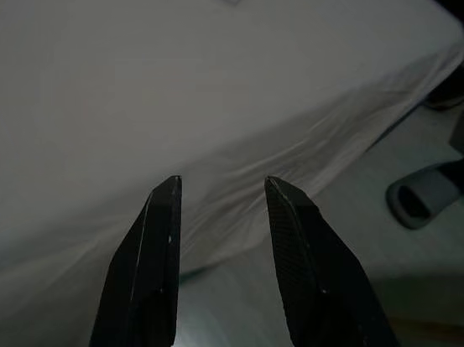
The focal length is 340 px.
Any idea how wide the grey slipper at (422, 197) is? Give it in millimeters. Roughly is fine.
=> Roughly 164 millimetres.
